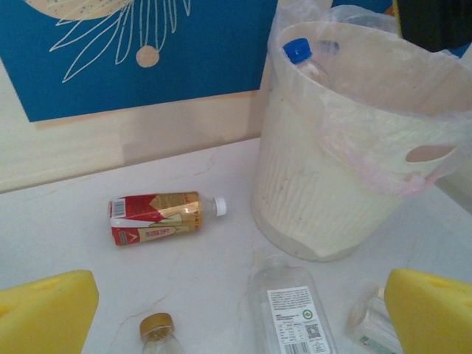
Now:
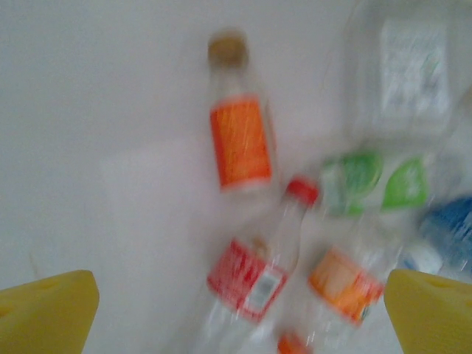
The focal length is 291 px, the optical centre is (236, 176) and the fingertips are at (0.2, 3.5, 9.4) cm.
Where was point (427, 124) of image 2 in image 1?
out of view
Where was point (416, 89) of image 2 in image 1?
[303, 340]
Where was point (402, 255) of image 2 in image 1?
out of view
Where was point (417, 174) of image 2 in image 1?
out of view
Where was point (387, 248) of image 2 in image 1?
out of view
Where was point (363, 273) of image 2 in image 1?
out of view
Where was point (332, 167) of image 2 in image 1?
out of view
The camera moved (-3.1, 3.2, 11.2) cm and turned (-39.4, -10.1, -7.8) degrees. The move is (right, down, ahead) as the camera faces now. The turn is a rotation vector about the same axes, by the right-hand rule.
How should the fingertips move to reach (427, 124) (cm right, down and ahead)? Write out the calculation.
Same point in image 1: out of view, so can't triangulate
Depth by eye ≈ 26.5 cm
Right of the camera ≈ 17.6 cm
Down from the camera ≈ -4.8 cm
Offset = (right, down, depth) - fingertips = (17.6, -4.8, 26.5) - (0.2, 3.5, 9.4) = (17.4, -8.3, 17.1) cm
Between the fingers? no
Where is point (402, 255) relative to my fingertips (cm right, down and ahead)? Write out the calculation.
Same point in image 1: out of view, so can't triangulate
Depth by eye ≈ 28.2 cm
Right of the camera ≈ 16.3 cm
Down from the camera ≈ 7.8 cm
Offset = (right, down, depth) - fingertips = (16.3, 7.8, 28.2) - (0.2, 3.5, 9.4) = (16.1, 4.3, 18.8) cm
Between the fingers? no
